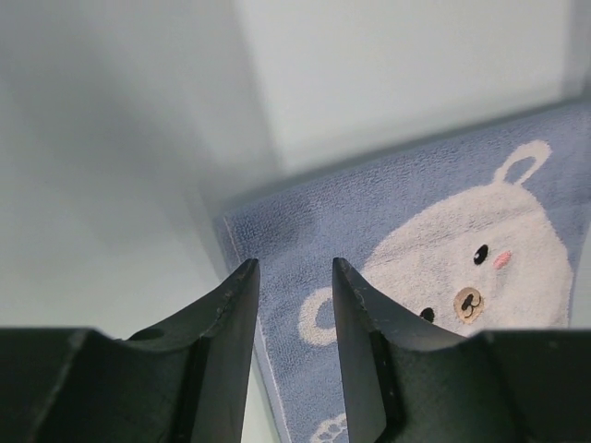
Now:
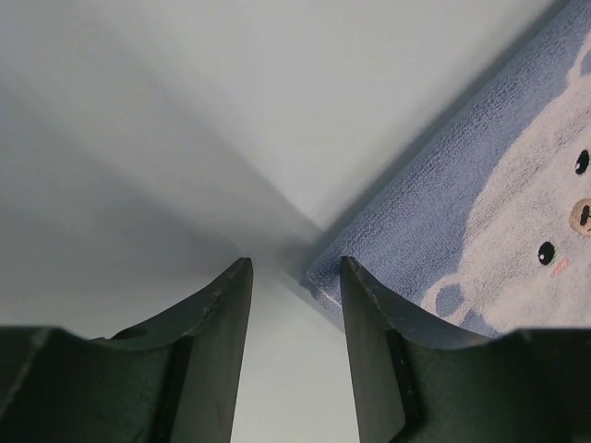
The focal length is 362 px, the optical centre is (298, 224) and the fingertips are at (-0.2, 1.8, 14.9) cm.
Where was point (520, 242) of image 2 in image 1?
[410, 295]
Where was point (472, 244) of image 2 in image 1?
[371, 270]
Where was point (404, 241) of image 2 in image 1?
[322, 234]
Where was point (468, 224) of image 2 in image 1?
[375, 251]
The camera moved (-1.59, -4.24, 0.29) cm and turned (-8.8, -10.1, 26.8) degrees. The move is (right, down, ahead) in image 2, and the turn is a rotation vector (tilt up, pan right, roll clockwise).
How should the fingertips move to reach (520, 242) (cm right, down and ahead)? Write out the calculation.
Match in image 1: (410, 295)
Lens distortion: small
With the camera's turn undone = (410, 295) rotated by (8.8, 10.1, -26.8) degrees = (490, 166)
Shift in y = 166 − 242 = -76 px
Pixels from centre = 166 − 224 = -58 px
Depth = (focal length × move down − pixels from centre × move ahead) ÷ shift = (362 × (-4.24) − (-58) × 0.29) ÷ (-76) = (-1534.88 − (-16.82)) ÷ (-76) = -1518.06 ÷ (-76) = 20.0 cm
Right of the camera = (x − centre x) × depth ÷ focal length = (520 − 298) × 20.0 ÷ 362 = 12.3 cm
Down from the camera = (y − centre y) × depth ÷ focal length = (242 − 224) × 20.0 ÷ 362 = 1.0 cm
From the fingertips = (right, down, depth) − fingertips = (12.3, 1.0, 20.0) − (-0.2, 1.8, 14.9) = (12.5, -0.8, 5.1) cm
Would closing now pinch that exact spot? no
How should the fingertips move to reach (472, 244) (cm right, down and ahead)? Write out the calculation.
Match in image 1: (371, 270)
Lens distortion: small
With the camera's turn undone = (371, 270) rotated by (8.8, 10.1, -26.8) degrees = (439, 162)
Shift in y = 162 − 244 = -82 px
Pixels from centre = 162 − 224 = -62 px
Depth = (focal length × move down − pixels from centre × move ahead) ÷ shift = (362 × (-4.24) − (-62) × 0.29) ÷ (-82) = (-1534.88 − (-17.98)) ÷ (-82) = -1516.9 ÷ (-82) = 18.5 cm
Right of the camera = (x − centre x) × depth ÷ focal length = (472 − 298) × 18.5 ÷ 362 = 8.9 cm
Down from the camera = (y − centre y) × depth ÷ focal length = (244 − 224) × 18.5 ÷ 362 = 1.0 cm
From the fingertips = (right, down, depth) − fingertips = (8.9, 1.0, 18.5) − (-0.2, 1.8, 14.9) = (9.1, -0.8, 3.6) cm
Would closing now pinch that exact spot? no
